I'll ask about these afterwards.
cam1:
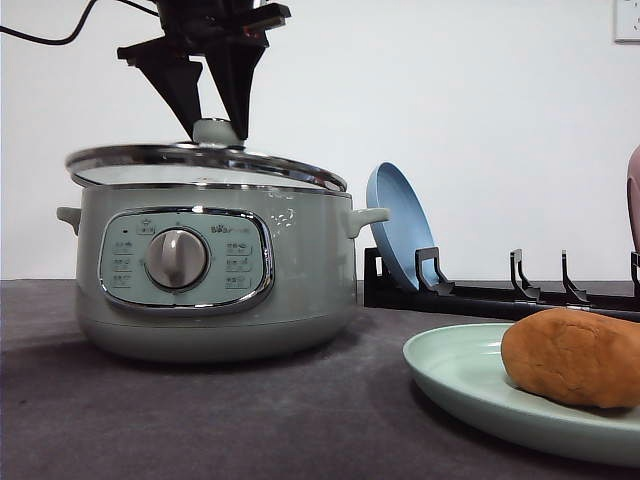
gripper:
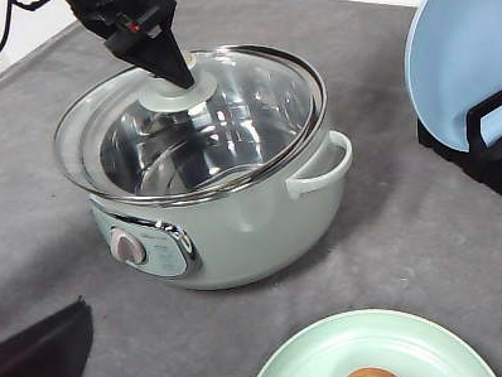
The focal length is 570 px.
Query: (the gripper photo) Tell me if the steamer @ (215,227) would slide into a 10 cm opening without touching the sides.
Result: Nope
